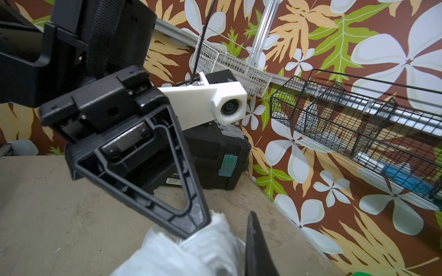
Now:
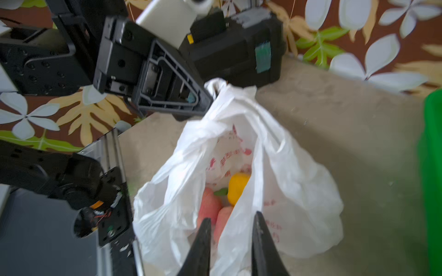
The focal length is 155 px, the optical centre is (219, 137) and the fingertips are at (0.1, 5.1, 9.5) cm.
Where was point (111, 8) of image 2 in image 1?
[129, 58]
